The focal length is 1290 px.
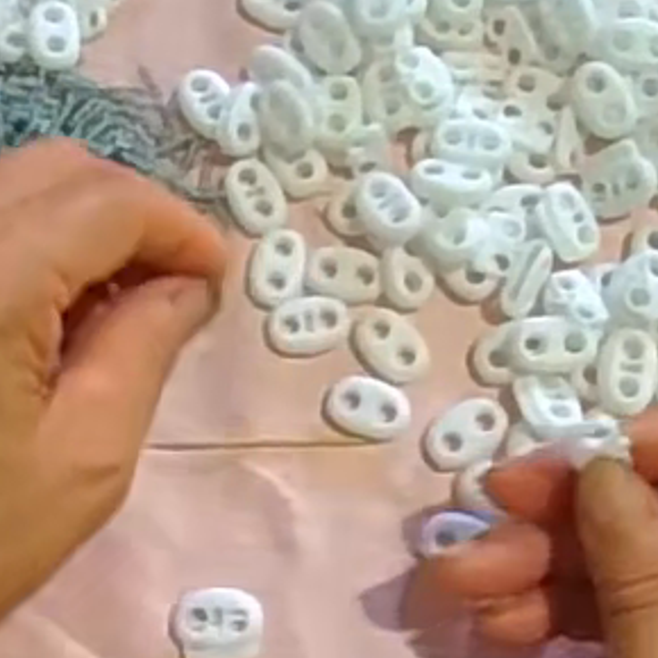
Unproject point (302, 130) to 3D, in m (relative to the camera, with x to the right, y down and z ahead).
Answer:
(-0.007, -0.055, 0.356)

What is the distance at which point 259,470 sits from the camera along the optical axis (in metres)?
0.346

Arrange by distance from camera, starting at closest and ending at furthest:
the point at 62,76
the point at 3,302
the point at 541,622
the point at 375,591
the point at 3,302, the point at 541,622, the point at 375,591, the point at 62,76

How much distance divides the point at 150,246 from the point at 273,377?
70mm

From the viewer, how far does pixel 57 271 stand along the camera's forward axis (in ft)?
0.881

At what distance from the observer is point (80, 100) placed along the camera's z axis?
14.59 inches

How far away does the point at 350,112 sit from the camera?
14.26 inches

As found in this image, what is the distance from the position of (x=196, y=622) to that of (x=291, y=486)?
42 mm

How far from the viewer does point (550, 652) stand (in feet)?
1.082

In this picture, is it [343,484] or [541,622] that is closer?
[541,622]

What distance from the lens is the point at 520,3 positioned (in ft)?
1.210

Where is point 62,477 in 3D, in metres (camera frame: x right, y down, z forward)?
(-0.054, 0.030, 0.266)

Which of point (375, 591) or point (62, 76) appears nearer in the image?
point (375, 591)

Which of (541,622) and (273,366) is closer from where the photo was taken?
(541,622)

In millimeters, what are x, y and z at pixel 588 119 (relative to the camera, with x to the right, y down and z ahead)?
(73, -59, 357)

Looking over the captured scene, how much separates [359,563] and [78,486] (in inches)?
3.75

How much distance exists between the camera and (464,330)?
0.353 meters

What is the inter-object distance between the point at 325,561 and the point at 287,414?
0.132 feet

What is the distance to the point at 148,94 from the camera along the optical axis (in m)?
0.381

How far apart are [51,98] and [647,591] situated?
0.693ft

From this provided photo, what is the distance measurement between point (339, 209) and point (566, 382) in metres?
0.079

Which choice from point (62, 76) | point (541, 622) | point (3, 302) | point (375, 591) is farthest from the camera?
point (62, 76)

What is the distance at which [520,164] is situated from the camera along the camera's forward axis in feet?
1.182
